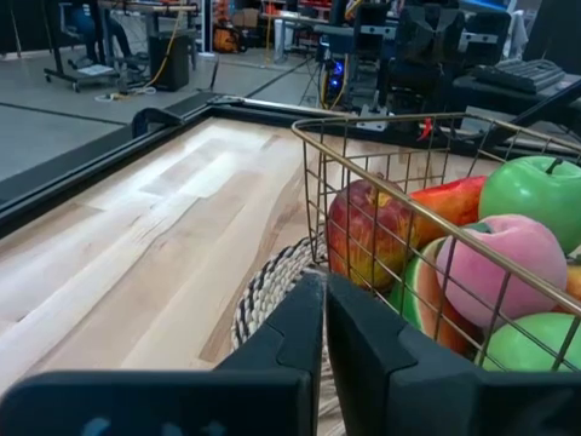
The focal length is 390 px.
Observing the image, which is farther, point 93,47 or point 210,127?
point 93,47

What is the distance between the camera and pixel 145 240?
12.39 inches

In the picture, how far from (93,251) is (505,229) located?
0.939ft

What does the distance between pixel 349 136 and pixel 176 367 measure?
0.390 metres

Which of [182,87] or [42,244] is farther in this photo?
[182,87]

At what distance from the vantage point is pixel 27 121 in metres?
2.389

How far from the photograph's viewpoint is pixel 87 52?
344.5 centimetres

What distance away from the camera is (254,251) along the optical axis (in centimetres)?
31.4

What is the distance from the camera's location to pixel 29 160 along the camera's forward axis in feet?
6.561

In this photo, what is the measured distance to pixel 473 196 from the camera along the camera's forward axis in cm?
30.3

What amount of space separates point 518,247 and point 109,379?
228 mm

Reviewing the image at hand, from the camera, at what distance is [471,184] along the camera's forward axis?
312 mm

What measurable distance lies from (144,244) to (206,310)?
0.090m

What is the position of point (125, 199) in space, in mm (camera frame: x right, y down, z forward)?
(-152, -17, 360)

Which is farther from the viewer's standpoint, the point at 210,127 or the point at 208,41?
the point at 208,41

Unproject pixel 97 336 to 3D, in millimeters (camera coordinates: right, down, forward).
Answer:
(-118, 72, 237)

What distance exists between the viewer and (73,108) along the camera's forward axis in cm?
263.4

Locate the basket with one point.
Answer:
(384, 158)
